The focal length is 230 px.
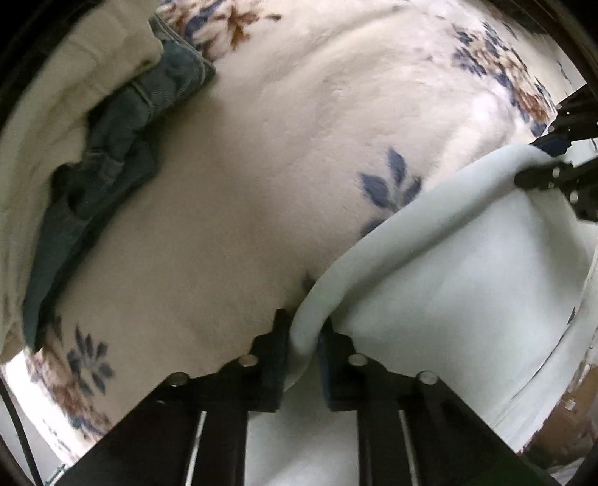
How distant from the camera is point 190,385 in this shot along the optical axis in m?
0.060

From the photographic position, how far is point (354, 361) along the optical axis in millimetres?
71

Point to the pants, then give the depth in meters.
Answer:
(449, 301), 0.092 meters

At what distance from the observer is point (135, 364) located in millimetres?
91

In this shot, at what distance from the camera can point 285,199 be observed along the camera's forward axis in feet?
0.314

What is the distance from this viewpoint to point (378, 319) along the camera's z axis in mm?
98

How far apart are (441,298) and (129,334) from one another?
0.163 meters

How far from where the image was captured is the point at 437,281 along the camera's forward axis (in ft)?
0.311

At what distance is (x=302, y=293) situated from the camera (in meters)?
0.096

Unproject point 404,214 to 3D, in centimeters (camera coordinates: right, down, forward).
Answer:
(4.5, -1.3, 9.2)

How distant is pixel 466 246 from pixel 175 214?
0.142m

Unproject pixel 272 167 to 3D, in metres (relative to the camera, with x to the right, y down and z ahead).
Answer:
(-0.011, -0.033, 0.096)

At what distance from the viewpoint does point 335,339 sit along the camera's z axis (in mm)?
88

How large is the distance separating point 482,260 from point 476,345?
1.78 inches

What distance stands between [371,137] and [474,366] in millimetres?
129
